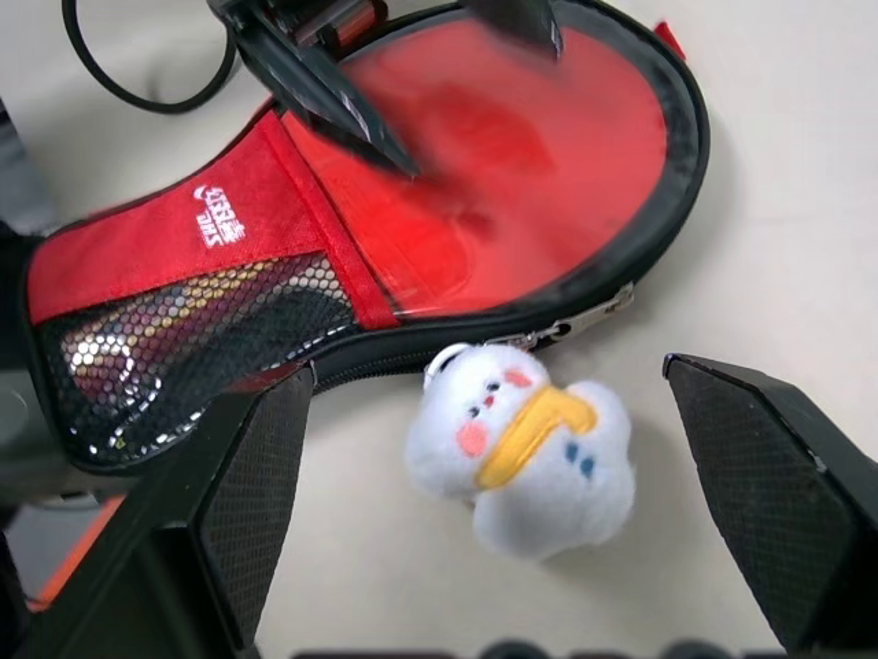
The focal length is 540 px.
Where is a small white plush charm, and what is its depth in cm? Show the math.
Pixel: (528, 448)
Endpoints: (413, 423), (635, 486)
Span in pixels = sqrt((635 - 413)^2 + (486 - 423)^2) = 231 px
Physical span: about 6.1 cm
Depth = focal length * physical span / span in pixels = 540 * 6.1 / 231 = 14.3 cm
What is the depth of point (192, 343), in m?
0.190
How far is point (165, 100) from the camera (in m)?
0.285
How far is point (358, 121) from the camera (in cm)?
17.0
